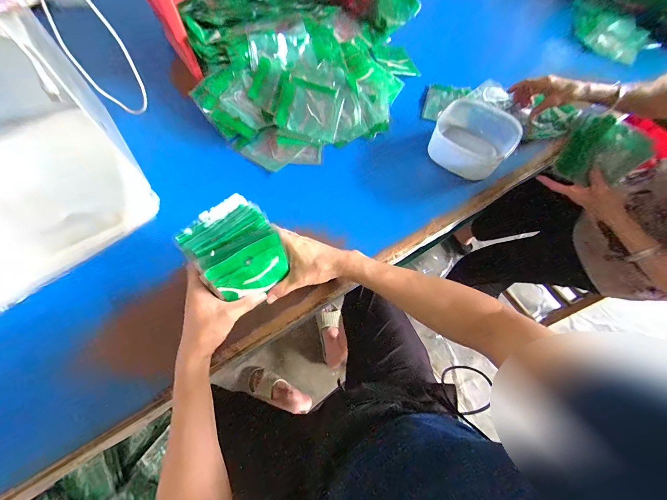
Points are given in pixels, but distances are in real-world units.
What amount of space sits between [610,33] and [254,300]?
4.507 feet

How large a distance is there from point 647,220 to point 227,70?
934mm

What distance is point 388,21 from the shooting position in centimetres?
79.1

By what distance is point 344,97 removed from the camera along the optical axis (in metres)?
0.640

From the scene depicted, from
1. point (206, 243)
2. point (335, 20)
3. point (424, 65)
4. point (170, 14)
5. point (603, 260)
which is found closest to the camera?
point (206, 243)

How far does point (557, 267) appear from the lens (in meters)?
0.748

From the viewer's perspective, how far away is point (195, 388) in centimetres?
36.1

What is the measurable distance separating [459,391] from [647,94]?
1007 mm

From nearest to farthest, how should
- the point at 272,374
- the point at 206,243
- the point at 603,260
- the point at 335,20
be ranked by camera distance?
the point at 206,243 < the point at 603,260 < the point at 335,20 < the point at 272,374

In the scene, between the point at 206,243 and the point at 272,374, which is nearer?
the point at 206,243

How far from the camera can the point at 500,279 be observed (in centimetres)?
95.7

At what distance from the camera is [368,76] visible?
67.9cm

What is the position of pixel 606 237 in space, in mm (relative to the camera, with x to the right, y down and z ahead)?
(575, -27, 590)

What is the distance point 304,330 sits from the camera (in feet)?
3.652

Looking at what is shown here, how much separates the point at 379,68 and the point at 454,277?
786mm

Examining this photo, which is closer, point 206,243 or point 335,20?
point 206,243

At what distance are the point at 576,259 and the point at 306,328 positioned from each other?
2.864 ft

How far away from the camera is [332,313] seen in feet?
3.593

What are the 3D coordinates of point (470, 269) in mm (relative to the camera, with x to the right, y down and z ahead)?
(510, 74, 1045)

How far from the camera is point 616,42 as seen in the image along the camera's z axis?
2.975 feet

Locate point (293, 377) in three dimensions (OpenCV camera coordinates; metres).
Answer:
(-0.151, 0.489, 1.071)

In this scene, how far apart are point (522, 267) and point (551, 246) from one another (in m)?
0.139

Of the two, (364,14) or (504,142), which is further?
(364,14)
